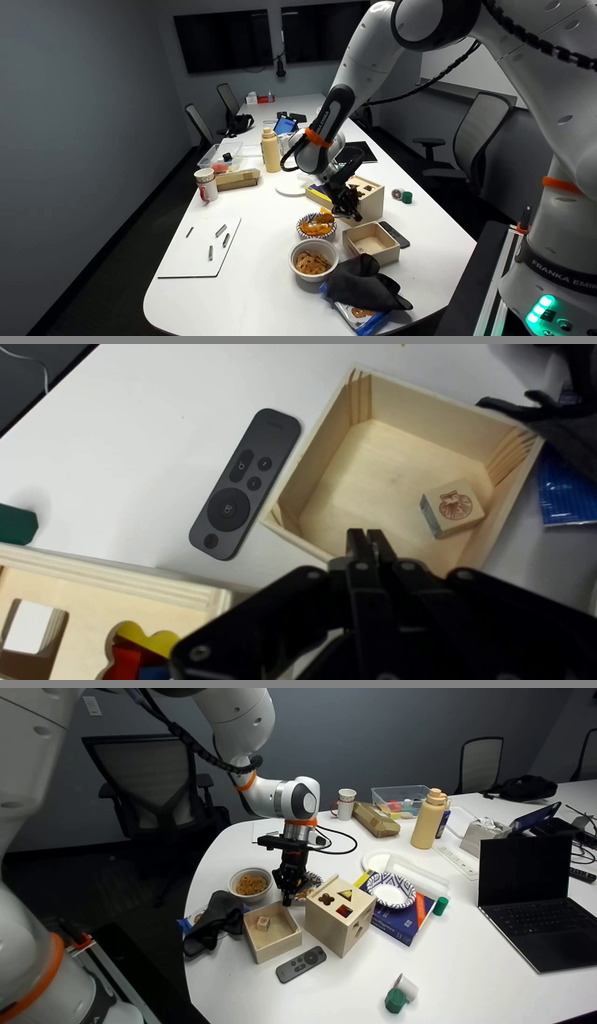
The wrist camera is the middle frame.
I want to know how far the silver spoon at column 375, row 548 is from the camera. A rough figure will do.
~0.15 m
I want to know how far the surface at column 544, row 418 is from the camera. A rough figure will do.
~0.20 m
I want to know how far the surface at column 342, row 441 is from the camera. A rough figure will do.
~0.29 m
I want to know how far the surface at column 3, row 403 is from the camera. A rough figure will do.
~1.31 m
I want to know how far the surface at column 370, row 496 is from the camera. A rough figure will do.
~0.27 m
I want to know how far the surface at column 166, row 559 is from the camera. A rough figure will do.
~0.30 m
